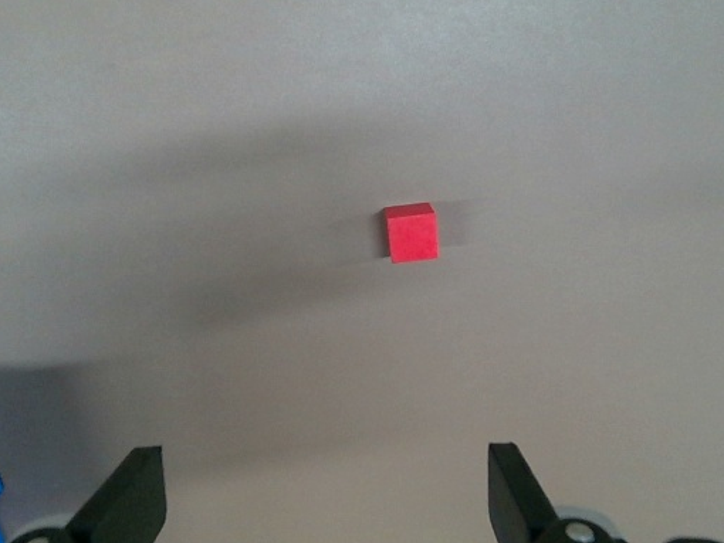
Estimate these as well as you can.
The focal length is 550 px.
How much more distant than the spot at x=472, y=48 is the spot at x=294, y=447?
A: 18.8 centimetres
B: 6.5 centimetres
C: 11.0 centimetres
C

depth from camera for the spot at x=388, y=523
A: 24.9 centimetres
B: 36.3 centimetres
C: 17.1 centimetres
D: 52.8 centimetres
D

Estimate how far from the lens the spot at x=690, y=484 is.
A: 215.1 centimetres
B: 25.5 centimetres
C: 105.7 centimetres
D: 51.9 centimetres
D

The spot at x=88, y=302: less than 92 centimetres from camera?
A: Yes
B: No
A

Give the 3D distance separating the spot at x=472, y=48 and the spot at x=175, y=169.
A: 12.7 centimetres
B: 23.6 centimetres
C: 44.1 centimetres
B

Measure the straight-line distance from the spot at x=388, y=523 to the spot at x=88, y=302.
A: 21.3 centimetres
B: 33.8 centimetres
B

